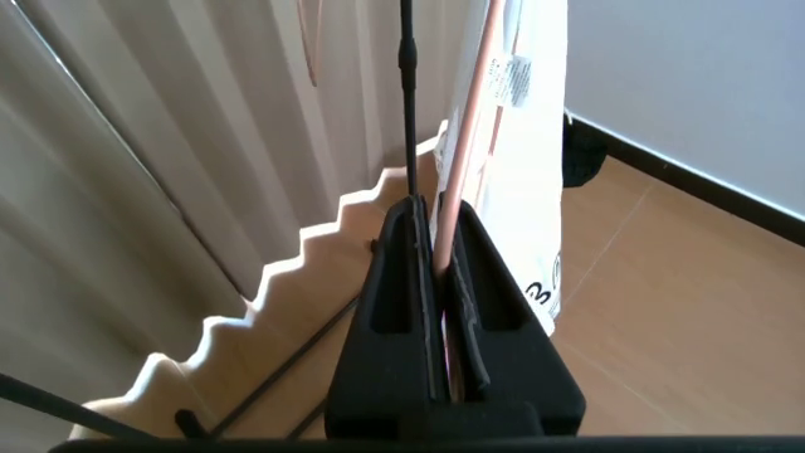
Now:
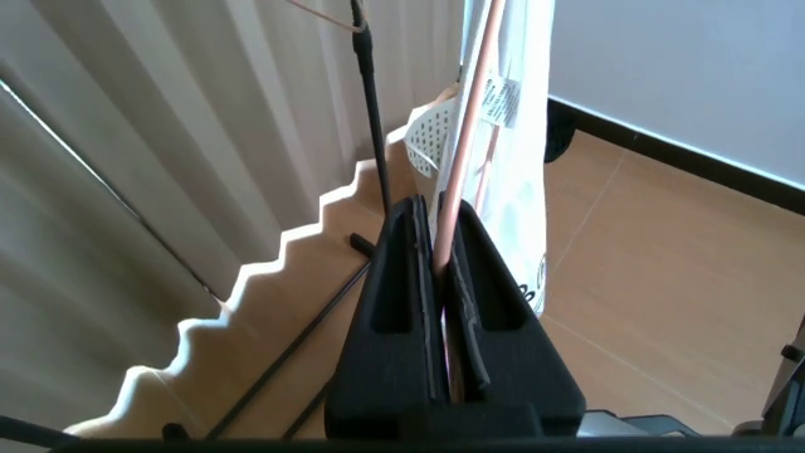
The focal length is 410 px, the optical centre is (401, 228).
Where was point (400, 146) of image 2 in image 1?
[429, 157]
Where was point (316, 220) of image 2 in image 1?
[334, 220]
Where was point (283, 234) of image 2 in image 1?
[302, 231]
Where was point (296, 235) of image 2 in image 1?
[314, 233]
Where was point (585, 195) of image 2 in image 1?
[609, 221]
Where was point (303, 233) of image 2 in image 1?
[321, 231]
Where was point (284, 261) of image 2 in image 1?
[304, 260]
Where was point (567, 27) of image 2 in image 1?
[604, 52]
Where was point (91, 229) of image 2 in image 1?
[128, 217]
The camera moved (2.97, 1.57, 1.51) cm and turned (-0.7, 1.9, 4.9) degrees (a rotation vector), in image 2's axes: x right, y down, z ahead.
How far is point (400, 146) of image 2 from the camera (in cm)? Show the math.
Match in image 1: (429, 157)
Lens distortion: small
Corrected for the turn = (429, 157) rotated by (0.7, -1.9, -4.9) degrees = (409, 150)
Disparity in x = 409 − 400 = 9 px, too small to triangulate
Depth by eye ≈ 173.4 cm
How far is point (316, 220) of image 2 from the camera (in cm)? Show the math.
Match in image 1: (334, 220)
Lens distortion: small
Corrected for the turn = (334, 220) rotated by (0.7, -1.9, -4.9) degrees = (319, 221)
Disparity in x = 319 − 316 = 3 px, too small to triangulate
Depth by eye ≈ 154.4 cm
